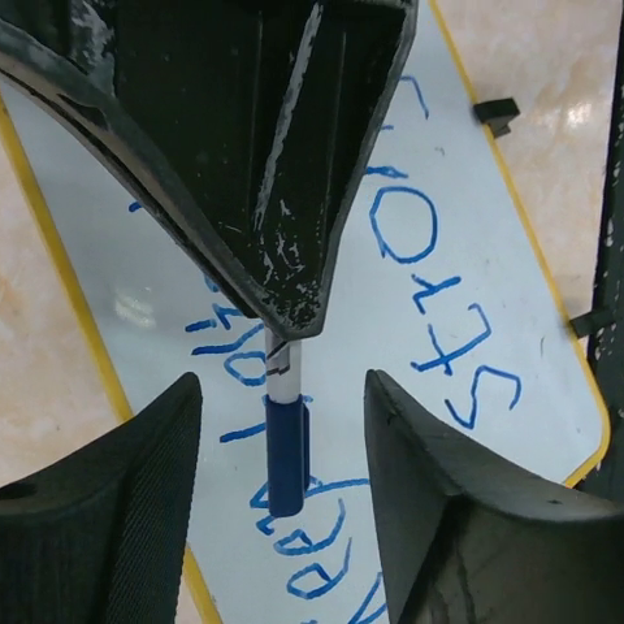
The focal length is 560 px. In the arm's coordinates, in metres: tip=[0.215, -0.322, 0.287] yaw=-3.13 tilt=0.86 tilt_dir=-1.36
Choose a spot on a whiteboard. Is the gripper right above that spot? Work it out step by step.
Whiteboard: pixel (445, 312)
Spot straight below the gripper: (287, 382)
Gap right in the image ≈ 0.051 m
Gap up in the image ≈ 0.015 m
Image right, in the arm's axes = (cos(yaw), sin(yaw)) = (cos(-3.13), sin(-3.13)) = (-1.000, -0.012)
Image up, in the arm's axes = (-sin(yaw), cos(yaw)) = (0.012, -1.000)
Move = gap right * image right + gap up * image up = 0.051 * (-1.000, -0.012) + 0.015 * (0.012, -1.000) = (-0.051, -0.016) m
Goal = tip + move = (0.215, -0.322) + (-0.051, -0.016) = (0.164, -0.338) m
Length of the move = sqrt((-0.051)^2 + (-0.016)^2) = 0.053 m
Lined up (within 0.02 m)? 0.053 >= 0.02, so no
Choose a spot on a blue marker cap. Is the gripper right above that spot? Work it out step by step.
Blue marker cap: pixel (287, 477)
Spot straight below the gripper: (287, 382)
Gap right in the image ≈ -0.002 m
Gap up in the image ≈ -0.031 m
Image right, in the arm's axes = (cos(yaw), sin(yaw)) = (cos(-3.13), sin(-3.13)) = (-1.000, -0.012)
Image up, in the arm's axes = (-sin(yaw), cos(yaw)) = (0.012, -1.000)
Move = gap right * image right + gap up * image up = -0.002 * (-1.000, -0.012) + (-0.031) * (0.012, -1.000) = (0.002, 0.031) m
Goal = tip + move = (0.215, -0.322) + (0.002, 0.031) = (0.217, -0.291) m
Length of the move = sqrt(0.002^2 + 0.031^2) = 0.031 m
Lined up (within 0.02 m)? 0.031 >= 0.02, so no
